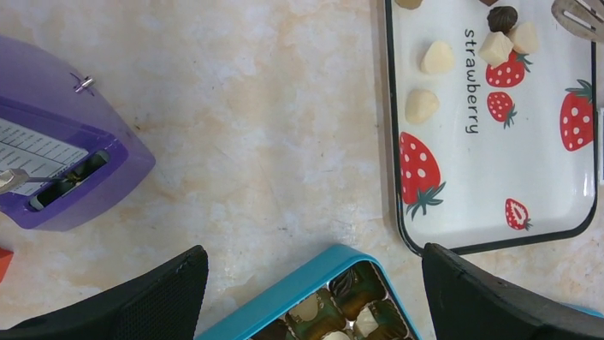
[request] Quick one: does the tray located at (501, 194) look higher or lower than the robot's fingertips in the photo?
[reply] higher
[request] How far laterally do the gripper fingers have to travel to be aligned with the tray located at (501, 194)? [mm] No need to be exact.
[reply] right 207 millimetres
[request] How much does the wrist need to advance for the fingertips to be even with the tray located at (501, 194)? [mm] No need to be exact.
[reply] 191 millimetres
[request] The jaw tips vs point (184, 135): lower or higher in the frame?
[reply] lower
